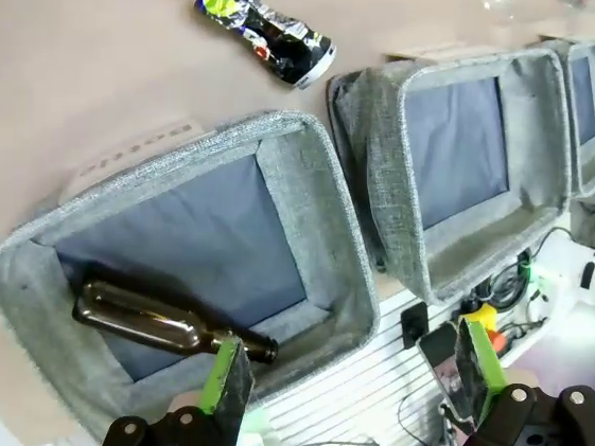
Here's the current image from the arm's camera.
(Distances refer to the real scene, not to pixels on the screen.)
est. distance pixel <378, 231> to pixel <109, 201> - 24.7 centimetres
pixel <544, 444> distance to camera - 7.8 centimetres
pixel <109, 201>/pixel <499, 416> farther from lens - pixel <109, 201>
pixel <5, 81> depth from viewpoint - 25.4 centimetres
pixel <5, 81> / pixel <499, 416> distance - 39.4 centimetres
lens-to-pixel <311, 101> distance - 36.9 centimetres
measured distance pixel <544, 444> to pixel <311, 101> - 34.7 centimetres
pixel <30, 42> z distance from camera - 25.5 centimetres
